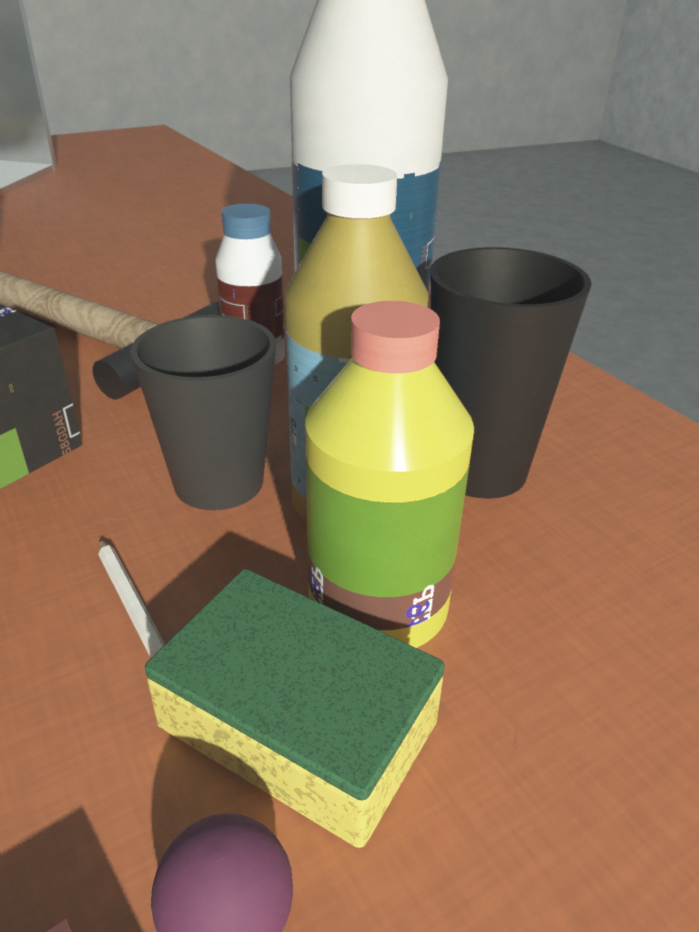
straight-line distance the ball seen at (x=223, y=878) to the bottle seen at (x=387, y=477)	12.8 cm
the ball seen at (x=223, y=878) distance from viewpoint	19.3 cm
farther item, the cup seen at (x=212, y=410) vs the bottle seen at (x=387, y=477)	The cup
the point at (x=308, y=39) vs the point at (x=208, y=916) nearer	The point at (x=208, y=916)
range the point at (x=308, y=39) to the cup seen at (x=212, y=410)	17.4 cm
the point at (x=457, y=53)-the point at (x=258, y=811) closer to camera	The point at (x=258, y=811)
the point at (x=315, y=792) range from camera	23.2 cm
